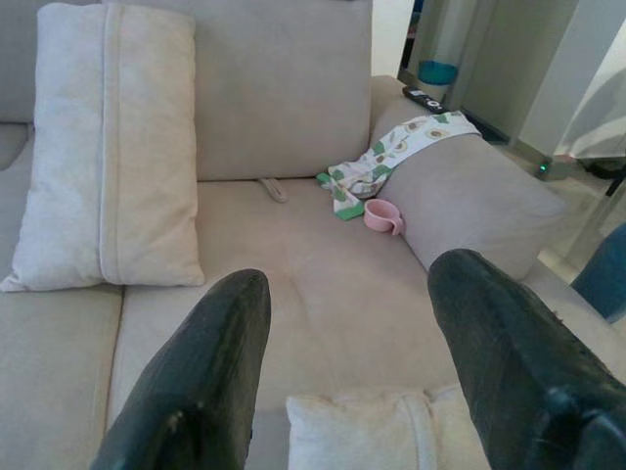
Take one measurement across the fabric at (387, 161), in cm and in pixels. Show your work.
True size: about 38.2 cm
Opposite edges: (332, 199), (461, 113)
Size in pixels = sqrt((461 - 332)^2 + (199 - 113)^2) = 155 px
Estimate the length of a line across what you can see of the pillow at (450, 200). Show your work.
True size: about 34.1 cm
Opposite edges: (402, 165), (534, 263)
Size in pixels = sqrt((534 - 402)^2 + (263 - 165)^2) = 164 px
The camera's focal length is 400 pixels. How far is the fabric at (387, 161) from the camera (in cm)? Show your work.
Depth = focal length * true size / size in pixels = 400 * 38.2 / 155 = 98.6 cm
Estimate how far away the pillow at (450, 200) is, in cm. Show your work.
Depth = focal length * true size / size in pixels = 400 * 34.1 / 164 = 83.2 cm
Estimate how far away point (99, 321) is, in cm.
63.0
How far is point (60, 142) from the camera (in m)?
0.65
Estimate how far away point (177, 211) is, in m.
0.69
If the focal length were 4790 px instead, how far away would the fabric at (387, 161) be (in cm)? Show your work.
Depth = focal length * true size / size in pixels = 4790 * 38.2 / 155 = 1180.5 cm
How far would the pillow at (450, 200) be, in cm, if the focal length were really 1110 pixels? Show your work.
Depth = focal length * true size / size in pixels = 1110 * 34.1 / 164 = 230.8 cm
